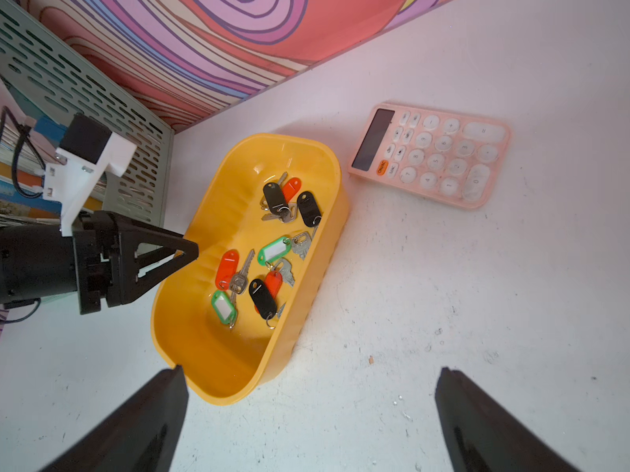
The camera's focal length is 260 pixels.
Find the true width of the pink calculator located at (430, 157). -> 0.087 m
What is the real-world size of the pink calculator located at (430, 157) at its longest? -> 0.139 m
depth of the keys located at (273, 249) -> 0.331 m
